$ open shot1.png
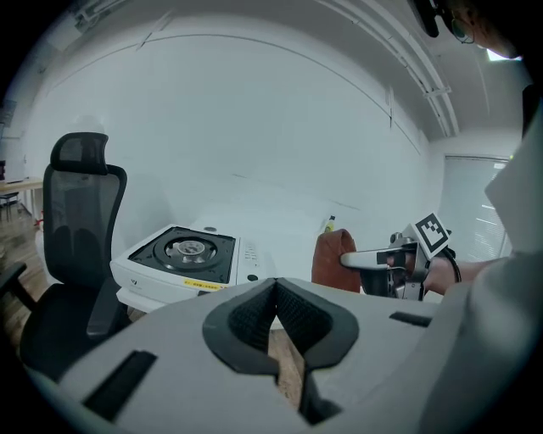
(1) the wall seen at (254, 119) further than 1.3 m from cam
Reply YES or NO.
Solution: NO
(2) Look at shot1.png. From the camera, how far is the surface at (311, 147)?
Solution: ~0.774 m
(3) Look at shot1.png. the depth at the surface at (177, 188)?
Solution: ~0.657 m
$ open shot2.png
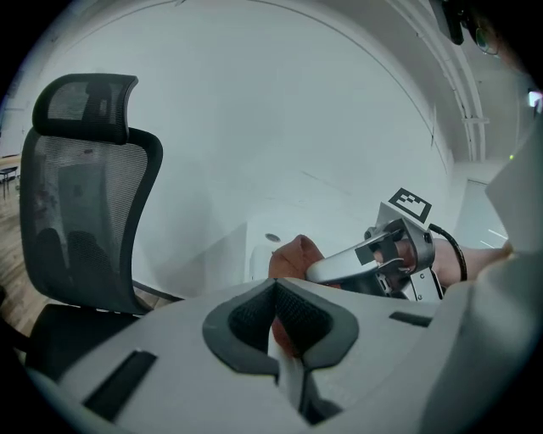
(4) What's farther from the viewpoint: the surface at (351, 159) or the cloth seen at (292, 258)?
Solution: The surface at (351, 159)
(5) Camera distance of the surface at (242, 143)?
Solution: ~0.504 m
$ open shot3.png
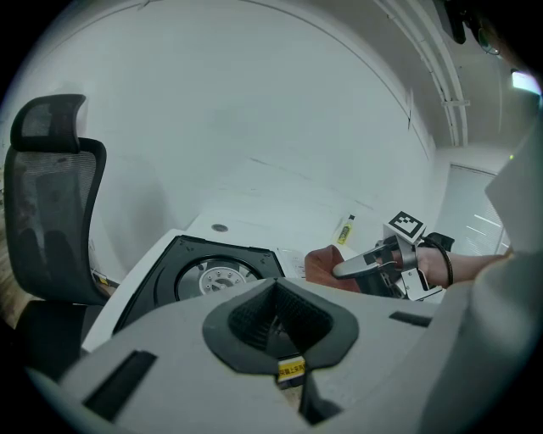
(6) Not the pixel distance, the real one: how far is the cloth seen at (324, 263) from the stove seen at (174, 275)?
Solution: ~0.249 m
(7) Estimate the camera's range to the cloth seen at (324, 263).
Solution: ~0.226 m
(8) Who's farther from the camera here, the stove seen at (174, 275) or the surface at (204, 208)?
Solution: The surface at (204, 208)
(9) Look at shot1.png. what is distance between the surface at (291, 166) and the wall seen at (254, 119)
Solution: ~0.369 m
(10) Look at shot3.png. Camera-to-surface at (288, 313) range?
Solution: ~0.082 m
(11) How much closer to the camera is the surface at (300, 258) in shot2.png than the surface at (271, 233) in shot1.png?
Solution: 0.663 m
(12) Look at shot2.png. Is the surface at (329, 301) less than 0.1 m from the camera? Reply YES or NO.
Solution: YES
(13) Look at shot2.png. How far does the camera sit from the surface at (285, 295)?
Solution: ~0.087 m
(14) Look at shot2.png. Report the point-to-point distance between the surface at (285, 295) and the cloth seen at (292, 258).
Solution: ~0.072 m
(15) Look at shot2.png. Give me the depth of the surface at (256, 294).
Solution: ~0.078 m
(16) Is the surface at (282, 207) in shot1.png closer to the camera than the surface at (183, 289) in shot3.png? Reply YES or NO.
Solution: NO
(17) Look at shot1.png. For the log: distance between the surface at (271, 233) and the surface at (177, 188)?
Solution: ~0.642 m
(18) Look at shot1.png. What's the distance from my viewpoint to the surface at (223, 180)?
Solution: ~0.709 m
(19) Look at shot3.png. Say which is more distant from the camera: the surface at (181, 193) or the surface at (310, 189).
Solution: The surface at (310, 189)
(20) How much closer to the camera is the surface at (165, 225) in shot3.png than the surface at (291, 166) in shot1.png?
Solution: 0.239 m
